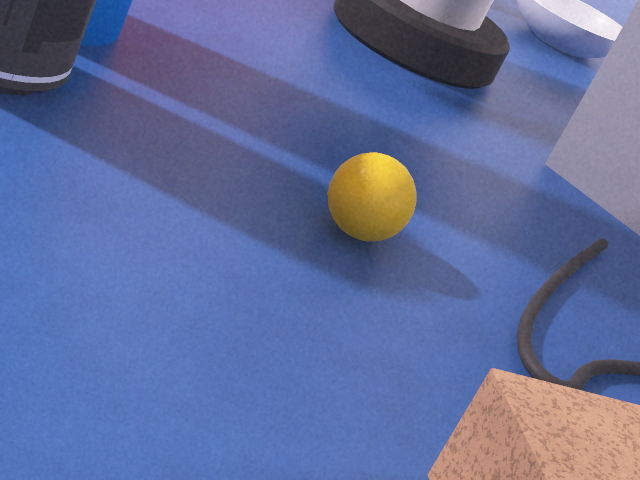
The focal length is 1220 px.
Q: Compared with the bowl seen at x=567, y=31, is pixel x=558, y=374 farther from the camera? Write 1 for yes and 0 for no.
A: 0
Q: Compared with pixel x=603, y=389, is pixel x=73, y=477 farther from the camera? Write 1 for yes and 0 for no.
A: 0
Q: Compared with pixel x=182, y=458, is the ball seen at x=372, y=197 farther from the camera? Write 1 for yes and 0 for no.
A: 1
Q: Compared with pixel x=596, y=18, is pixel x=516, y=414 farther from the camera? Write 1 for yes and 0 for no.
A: 0
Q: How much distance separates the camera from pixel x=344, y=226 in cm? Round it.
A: Around 58 centimeters.
